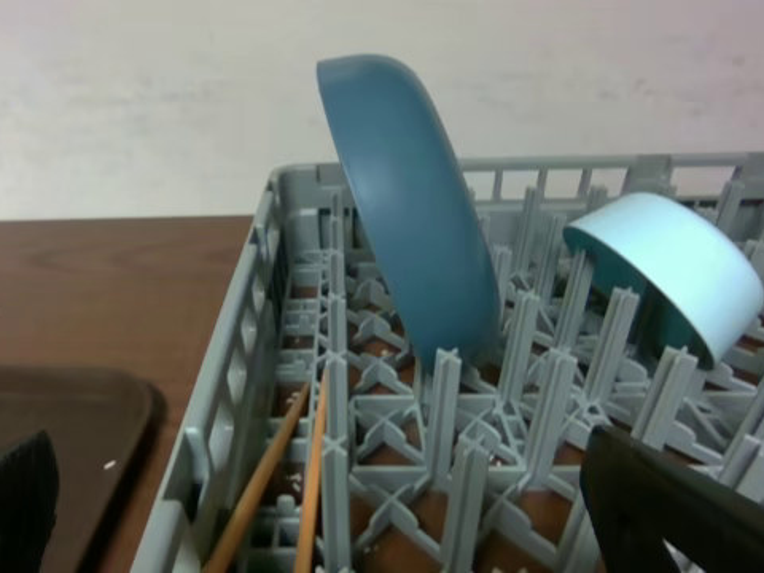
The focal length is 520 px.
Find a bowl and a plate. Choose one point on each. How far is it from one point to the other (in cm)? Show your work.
Bowl: at (669, 261), depth ≈ 26.8 cm
Plate: at (413, 207), depth ≈ 22.6 cm
Gap across the image ≈ 14.4 cm
Depth gap = 26.8 - 22.6 = 4.2 cm
Total distance = √(gap across the image² + depth gap²) = √(14.4² + 4.2²) = 15.0 cm
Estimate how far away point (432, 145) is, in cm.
23.5
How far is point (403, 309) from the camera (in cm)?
23.5
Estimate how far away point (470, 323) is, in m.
0.247
